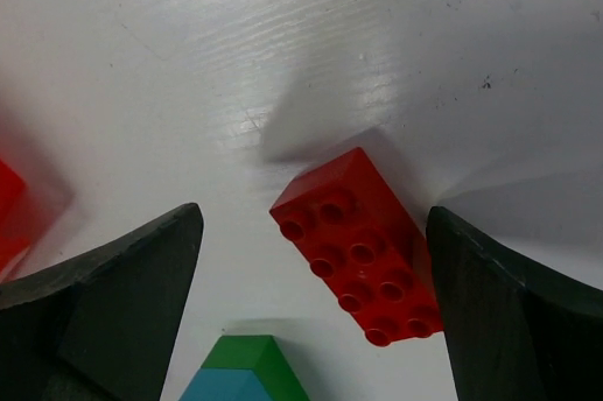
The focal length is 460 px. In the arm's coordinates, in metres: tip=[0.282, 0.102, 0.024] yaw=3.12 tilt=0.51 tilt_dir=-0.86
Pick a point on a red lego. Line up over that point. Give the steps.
Red lego: at (338, 211)
Where the gripper would land: (312, 216)
Error right in the picture ≈ 0.012 m
Error up in the picture ≈ 0.009 m
Picture right, in the arm's axes = (cos(yaw), sin(yaw)) = (cos(3.12), sin(3.12)) = (-1.000, 0.022)
Picture up, in the arm's axes = (-sin(yaw), cos(yaw)) = (-0.022, -1.000)
Move = error right × picture right + error up × picture up = 0.012 × (-1.000, 0.022) + 0.009 × (-0.022, -1.000) = (-0.012, -0.009) m
New position = tip + move = (0.282, 0.102) + (-0.012, -0.009) = (0.270, 0.093) m
Distance to move = √((-0.012)² + (-0.009)²) = 0.015 m
Lined up before moving (within 0.02 m)? 0.015 < 0.02, so yes
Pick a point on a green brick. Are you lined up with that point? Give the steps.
Green brick: at (256, 353)
Where the gripper would land: (312, 216)
Error right in the picture ≈ -0.031 m
Error up in the picture ≈ -0.086 m
Picture right, in the arm's axes = (cos(yaw), sin(yaw)) = (cos(3.12), sin(3.12)) = (-1.000, 0.022)
Picture up, in the arm's axes = (-sin(yaw), cos(yaw)) = (-0.022, -1.000)
Move = error right × picture right + error up × picture up = -0.031 × (-1.000, 0.022) + (-0.086) × (-0.022, -1.000) = (0.033, 0.085) m
New position = tip + move = (0.282, 0.102) + (0.033, 0.085) = (0.315, 0.187) m
Distance to move = √(0.033² + 0.085²) = 0.091 m
Lined up (within 0.02 m)? 0.091 ≥ 0.02, so no
